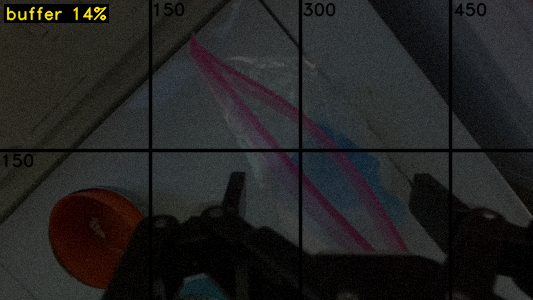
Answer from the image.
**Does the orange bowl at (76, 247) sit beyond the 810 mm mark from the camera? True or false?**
False.

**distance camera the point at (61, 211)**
353 mm.

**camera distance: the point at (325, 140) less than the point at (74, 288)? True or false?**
True.

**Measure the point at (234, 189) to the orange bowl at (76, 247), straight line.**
336 mm.

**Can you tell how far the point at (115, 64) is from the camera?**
346 mm.

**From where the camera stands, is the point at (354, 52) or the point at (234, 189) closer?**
The point at (234, 189).

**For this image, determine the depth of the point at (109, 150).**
382 mm.

